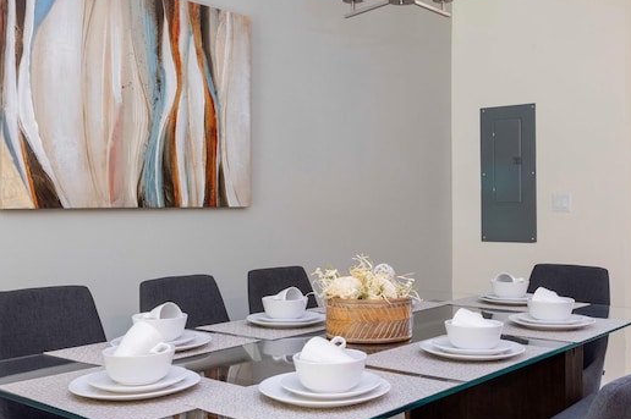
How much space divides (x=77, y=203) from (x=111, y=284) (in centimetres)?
39

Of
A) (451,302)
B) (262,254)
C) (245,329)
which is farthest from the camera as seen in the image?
(262,254)

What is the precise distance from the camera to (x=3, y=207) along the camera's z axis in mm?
2730

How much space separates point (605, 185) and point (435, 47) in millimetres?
1372

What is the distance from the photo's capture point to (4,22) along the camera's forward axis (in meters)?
2.73

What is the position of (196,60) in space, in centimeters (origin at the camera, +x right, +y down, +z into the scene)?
(-53, -67, 336)

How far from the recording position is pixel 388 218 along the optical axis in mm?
4465

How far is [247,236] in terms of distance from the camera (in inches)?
144

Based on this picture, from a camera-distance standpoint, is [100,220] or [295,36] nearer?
[100,220]

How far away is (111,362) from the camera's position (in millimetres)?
1580

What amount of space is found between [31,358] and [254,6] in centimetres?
222

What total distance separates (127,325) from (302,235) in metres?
1.11

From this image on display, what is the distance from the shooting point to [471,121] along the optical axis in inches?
190

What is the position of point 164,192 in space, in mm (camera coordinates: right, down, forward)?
(-652, -74, 3253)

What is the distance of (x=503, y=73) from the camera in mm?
4614

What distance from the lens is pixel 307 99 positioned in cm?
397

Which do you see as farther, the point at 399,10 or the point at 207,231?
the point at 399,10

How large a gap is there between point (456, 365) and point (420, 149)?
296cm

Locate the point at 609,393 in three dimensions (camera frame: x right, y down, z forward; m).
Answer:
(0.50, 0.32, 1.27)

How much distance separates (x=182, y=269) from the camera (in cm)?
339

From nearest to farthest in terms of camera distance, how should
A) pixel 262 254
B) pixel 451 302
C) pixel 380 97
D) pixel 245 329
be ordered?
pixel 245 329 → pixel 451 302 → pixel 262 254 → pixel 380 97

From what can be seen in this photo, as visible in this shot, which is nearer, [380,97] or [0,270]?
[0,270]

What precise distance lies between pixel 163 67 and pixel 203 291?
1017mm
